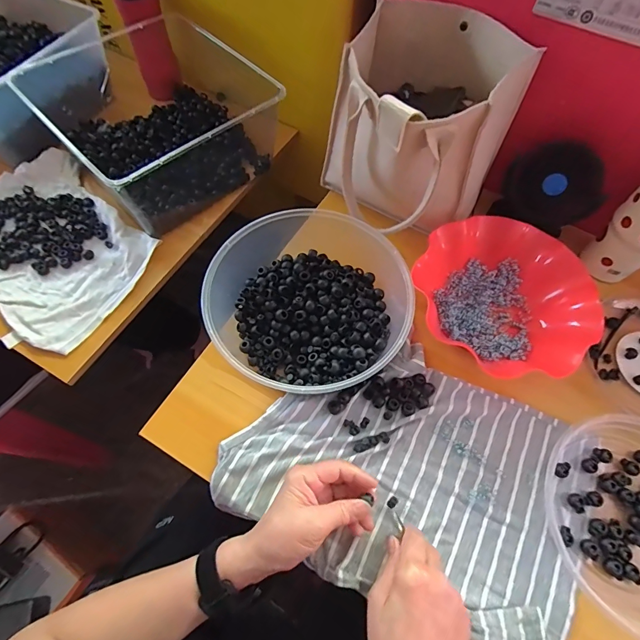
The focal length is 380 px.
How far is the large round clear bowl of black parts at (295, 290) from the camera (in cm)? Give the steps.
Endpoints: (200, 301), (414, 301)
True span ≈ 25.8 cm
Span in the image = 414 - 200 = 214 px
Distance from the camera = focal length · true span / span in the image = 380 · 25.8 / 214 = 45.8 cm
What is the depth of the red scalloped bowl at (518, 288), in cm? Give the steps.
Endpoints: (414, 286), (596, 286)
True span ≈ 24.0 cm
Span in the image = 596 - 414 = 182 px
Distance from the camera = focal length · true span / span in the image = 380 · 24.0 / 182 = 50.1 cm
